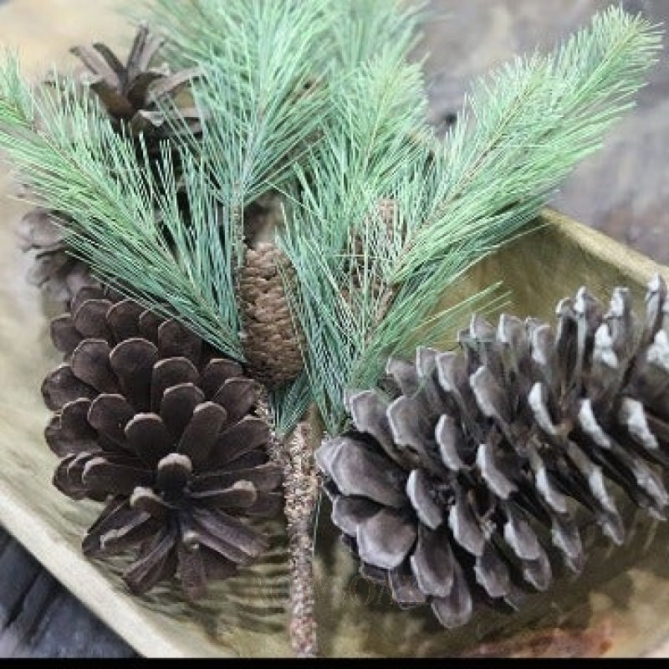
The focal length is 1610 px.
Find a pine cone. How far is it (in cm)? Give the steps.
Position in the image: (157, 444)
Opposite edges: (82, 291), (225, 577)
Size in pixels = √((225 - 82)² + (577 - 291)²) = 320 px
True size ≈ 8.6 cm
Distance = focal length · true size / size in pixels = 1610 · 8.6 / 320 = 43.3 cm
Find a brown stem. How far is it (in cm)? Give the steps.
Position in the image: (300, 530)
Opposite edges: (298, 425), (303, 656)
Size in pixels = √((303 - 298)² + (656 - 425)²) = 231 px
True size ≈ 6.4 cm
Distance = focal length · true size / size in pixels = 1610 · 6.4 / 231 = 44.6 cm
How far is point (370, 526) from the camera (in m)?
0.411
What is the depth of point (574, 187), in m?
0.565
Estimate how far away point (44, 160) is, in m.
0.449
